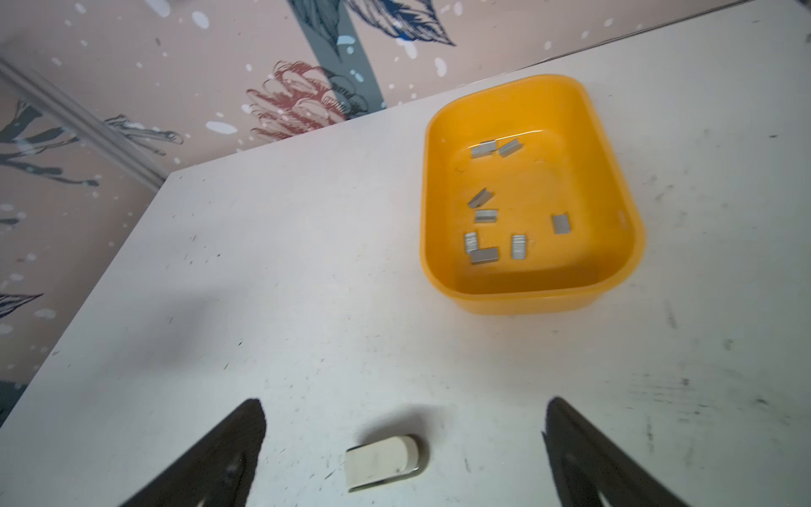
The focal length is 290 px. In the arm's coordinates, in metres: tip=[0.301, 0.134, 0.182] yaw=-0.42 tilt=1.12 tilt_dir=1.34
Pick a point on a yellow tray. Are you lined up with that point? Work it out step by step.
Yellow tray: pixel (561, 176)
Going straight down, the gripper lands at: (479, 441)
Gap right in the picture ≈ 0.126 m
Gap up in the picture ≈ 0.225 m
Picture right, in the arm's axes = (cos(yaw), sin(yaw)) = (cos(-0.42), sin(-0.42)) = (0.913, -0.408)
Picture up, in the arm's axes = (-sin(yaw), cos(yaw)) = (0.408, 0.913)
Move = gap right × picture right + gap up × picture up = 0.126 × (0.913, -0.408) + 0.225 × (0.408, 0.913) = (0.207, 0.154) m
Target = tip + move = (0.301, 0.134) + (0.207, 0.154) = (0.508, 0.288) m
Distance to move = √(0.207² + 0.154²) = 0.258 m
Lined up (within 0.02 m)? 0.258 ≥ 0.02, so no
